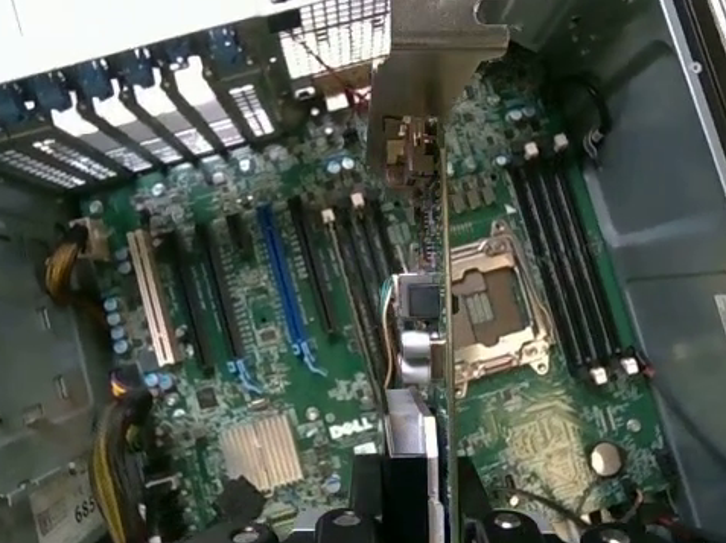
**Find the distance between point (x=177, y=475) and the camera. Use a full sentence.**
The z-distance from the camera to point (x=177, y=475) is 37.6 cm.

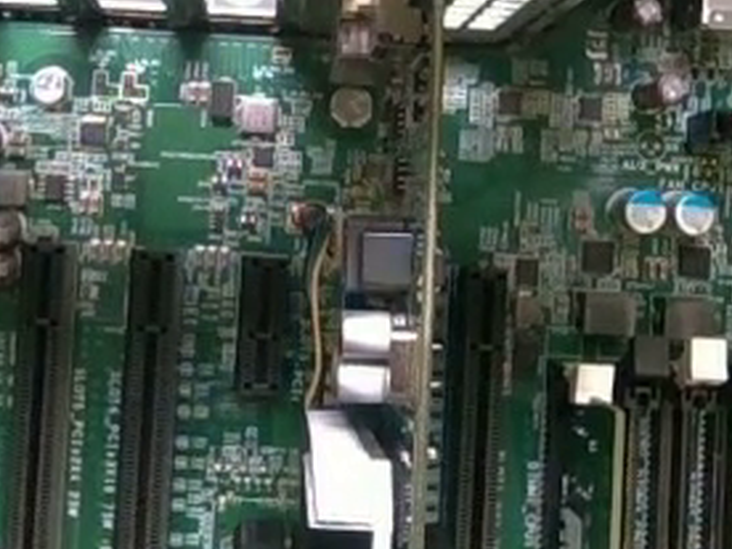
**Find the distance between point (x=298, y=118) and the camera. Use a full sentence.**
The z-distance from the camera to point (x=298, y=118) is 20.2 cm.

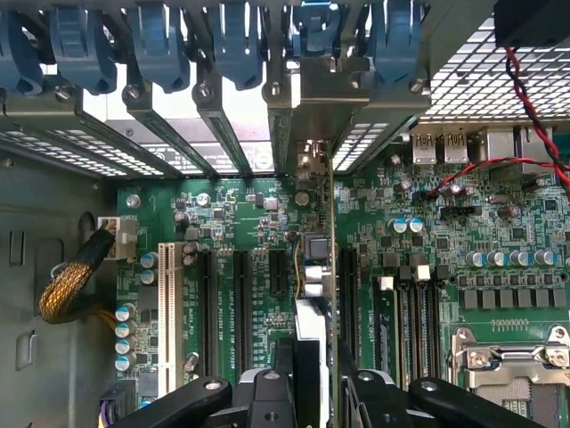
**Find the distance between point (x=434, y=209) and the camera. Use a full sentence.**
The z-distance from the camera to point (x=434, y=209) is 20.9 cm.

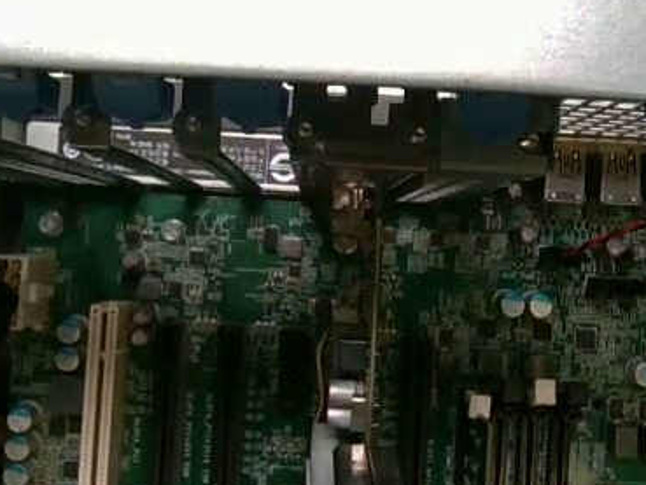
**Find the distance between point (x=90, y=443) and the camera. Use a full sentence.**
The z-distance from the camera to point (x=90, y=443) is 22.1 cm.

